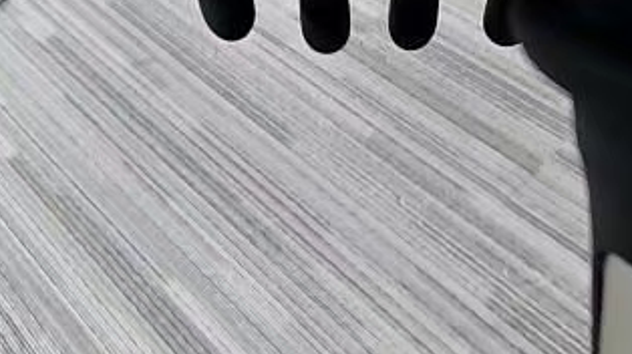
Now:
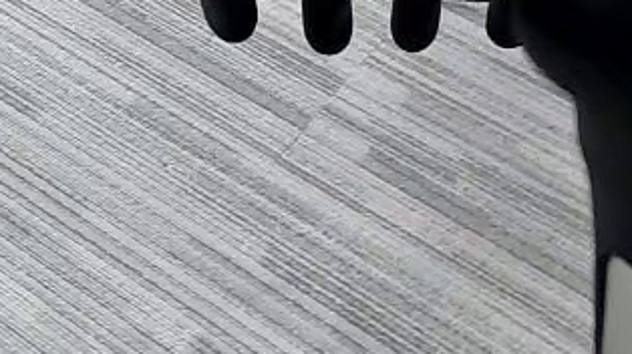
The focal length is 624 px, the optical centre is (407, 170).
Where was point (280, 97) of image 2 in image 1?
[505, 140]
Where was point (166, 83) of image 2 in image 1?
[401, 120]
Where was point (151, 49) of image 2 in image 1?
[389, 88]
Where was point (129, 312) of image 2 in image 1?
[362, 334]
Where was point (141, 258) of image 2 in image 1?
[373, 284]
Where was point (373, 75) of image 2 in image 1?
hidden
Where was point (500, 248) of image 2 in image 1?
out of view
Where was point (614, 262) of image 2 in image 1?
on the gripper
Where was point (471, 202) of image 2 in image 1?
out of view
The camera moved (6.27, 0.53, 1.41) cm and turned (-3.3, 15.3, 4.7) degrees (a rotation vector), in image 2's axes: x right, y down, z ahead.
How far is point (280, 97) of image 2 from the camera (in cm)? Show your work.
In image 1: (505, 140)
Lens distortion: small
Corrected for the turn = (505, 140) rotated by (3.3, -15.3, -4.7) degrees = (333, 103)
Parallax in x = 333 - 280 = 53 px
Pixels from centre = 333 - 407 = -74 px
Depth = (focal length * move right - pixels from centre * move ahead) / parallax = (624 * 6.27 - (-74) * 1.41) / 53 = (3912.48 - (-104.34)) / 53 = 4016.82 / 53 = 75.8 cm
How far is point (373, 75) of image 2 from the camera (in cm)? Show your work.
In image 1: hidden, so can't triangulate
Depth by eye ~ 80.3 cm
